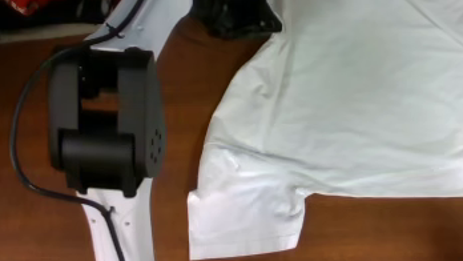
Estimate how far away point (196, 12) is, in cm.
81.1
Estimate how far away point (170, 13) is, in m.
0.67
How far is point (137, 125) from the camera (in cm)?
54.6
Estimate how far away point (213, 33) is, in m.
0.89
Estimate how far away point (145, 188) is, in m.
0.60
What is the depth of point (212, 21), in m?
0.84
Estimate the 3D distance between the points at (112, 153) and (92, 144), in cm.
2.0
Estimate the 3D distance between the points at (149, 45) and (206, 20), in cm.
24.9
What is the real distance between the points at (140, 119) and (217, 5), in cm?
30.8
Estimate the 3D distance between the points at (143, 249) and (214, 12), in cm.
32.9
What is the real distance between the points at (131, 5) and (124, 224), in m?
0.22
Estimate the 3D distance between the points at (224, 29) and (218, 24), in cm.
3.0
